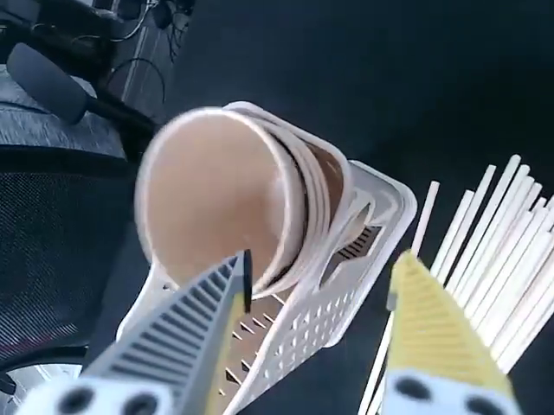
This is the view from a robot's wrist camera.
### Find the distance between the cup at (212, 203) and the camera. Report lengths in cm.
Somewhere near 20 cm.

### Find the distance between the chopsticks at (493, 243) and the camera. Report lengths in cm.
Somewhere near 26 cm.

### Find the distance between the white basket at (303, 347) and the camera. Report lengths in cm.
Somewhere near 23 cm.

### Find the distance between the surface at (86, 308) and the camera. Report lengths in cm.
Somewhere near 72 cm.

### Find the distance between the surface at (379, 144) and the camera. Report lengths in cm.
Somewhere near 30 cm.

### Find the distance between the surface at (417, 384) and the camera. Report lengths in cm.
Somewhere near 8 cm.

